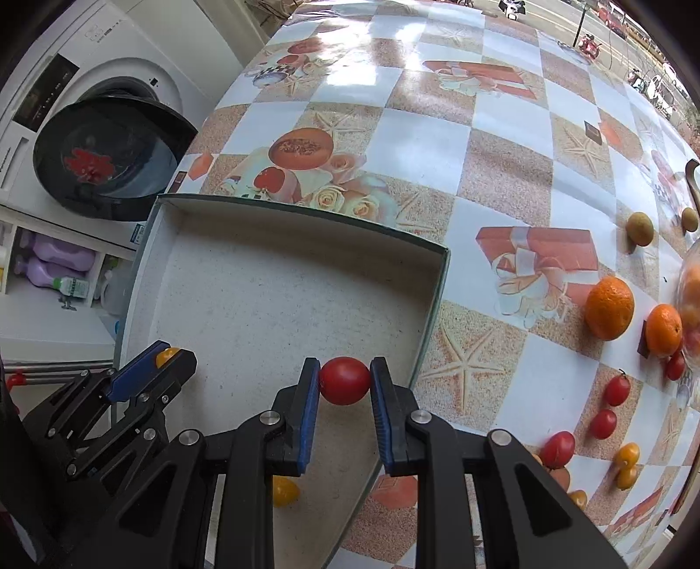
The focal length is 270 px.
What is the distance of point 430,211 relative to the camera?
5.98 inches

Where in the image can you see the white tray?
[245,280]

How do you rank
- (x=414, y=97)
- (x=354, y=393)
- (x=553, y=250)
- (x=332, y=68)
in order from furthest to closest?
1. (x=332, y=68)
2. (x=414, y=97)
3. (x=553, y=250)
4. (x=354, y=393)

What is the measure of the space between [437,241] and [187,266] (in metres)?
0.183

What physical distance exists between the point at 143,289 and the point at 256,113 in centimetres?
18.8

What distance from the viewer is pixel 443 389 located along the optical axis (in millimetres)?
139

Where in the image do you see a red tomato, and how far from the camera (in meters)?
(344, 380), 0.107 meters

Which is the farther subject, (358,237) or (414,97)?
(414,97)

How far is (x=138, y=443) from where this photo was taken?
0.227 feet

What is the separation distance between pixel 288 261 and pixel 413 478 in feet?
0.518

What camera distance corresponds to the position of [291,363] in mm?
157

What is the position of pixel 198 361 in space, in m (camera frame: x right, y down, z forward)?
(-0.106, 0.046, 0.173)

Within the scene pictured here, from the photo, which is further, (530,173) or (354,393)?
(530,173)

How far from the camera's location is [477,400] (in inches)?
5.23

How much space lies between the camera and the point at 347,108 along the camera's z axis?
0.176 metres

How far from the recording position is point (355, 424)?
144 millimetres

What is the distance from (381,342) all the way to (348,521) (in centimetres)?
10.7

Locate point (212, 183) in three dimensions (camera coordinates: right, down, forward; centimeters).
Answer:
(-11.3, -10.0, 19.7)

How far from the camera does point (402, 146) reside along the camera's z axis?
0.161 m
